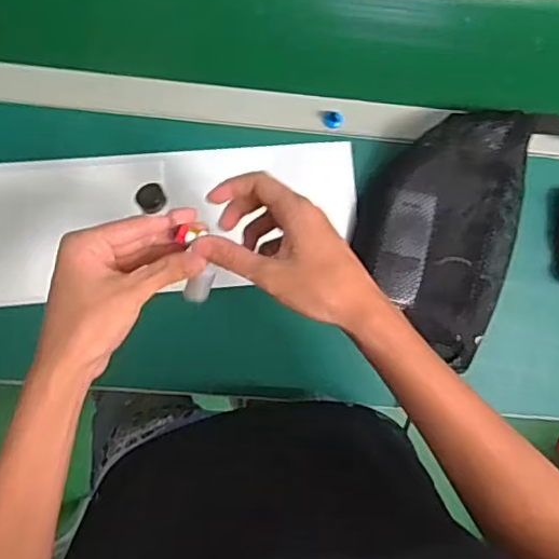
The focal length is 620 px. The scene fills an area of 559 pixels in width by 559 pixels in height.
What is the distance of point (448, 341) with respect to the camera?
64.9 centimetres

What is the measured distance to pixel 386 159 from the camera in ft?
2.207

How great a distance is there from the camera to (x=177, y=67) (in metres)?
0.784

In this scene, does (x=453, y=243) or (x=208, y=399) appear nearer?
(x=453, y=243)

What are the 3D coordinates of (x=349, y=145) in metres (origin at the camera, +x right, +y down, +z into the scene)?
(0.078, -0.155, 0.679)

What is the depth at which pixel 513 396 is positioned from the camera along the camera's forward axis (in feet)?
2.488

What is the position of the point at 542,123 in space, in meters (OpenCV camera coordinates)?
(0.279, -0.169, 0.640)

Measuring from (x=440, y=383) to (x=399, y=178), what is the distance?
29.3 cm

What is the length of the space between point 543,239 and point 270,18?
0.434m

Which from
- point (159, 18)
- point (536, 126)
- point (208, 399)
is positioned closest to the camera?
point (536, 126)

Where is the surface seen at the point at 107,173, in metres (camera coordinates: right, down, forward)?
(-0.187, -0.119, 0.659)

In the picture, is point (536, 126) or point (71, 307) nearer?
point (71, 307)

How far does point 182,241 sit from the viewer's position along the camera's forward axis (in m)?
0.455

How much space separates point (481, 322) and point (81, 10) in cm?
58.1

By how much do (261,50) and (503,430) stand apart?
1.879 ft

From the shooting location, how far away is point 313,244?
0.428 metres

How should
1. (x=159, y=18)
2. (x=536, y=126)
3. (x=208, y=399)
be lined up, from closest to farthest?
(x=536, y=126) < (x=159, y=18) < (x=208, y=399)

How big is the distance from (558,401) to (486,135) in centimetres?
33.9

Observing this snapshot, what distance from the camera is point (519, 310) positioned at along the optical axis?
756 mm

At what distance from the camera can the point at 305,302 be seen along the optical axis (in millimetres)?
425

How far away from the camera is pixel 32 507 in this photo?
398mm

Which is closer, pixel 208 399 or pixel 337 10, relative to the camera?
pixel 337 10

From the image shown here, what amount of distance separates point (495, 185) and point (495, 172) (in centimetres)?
1.4
